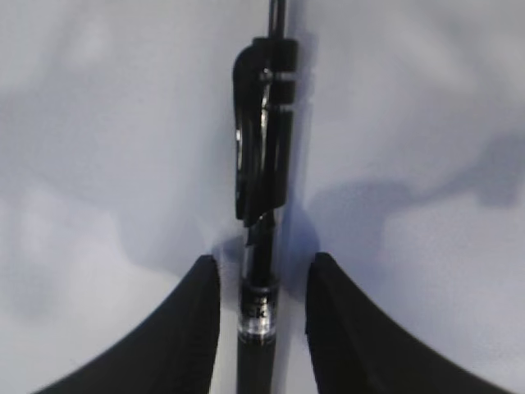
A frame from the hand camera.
How should the TCP move vertically in its camera image, up or down, to point straight at the pen at (261, 189)? Use a full sentence.

To be aimed dead at the pen at (261, 189), I should move in my camera view up.

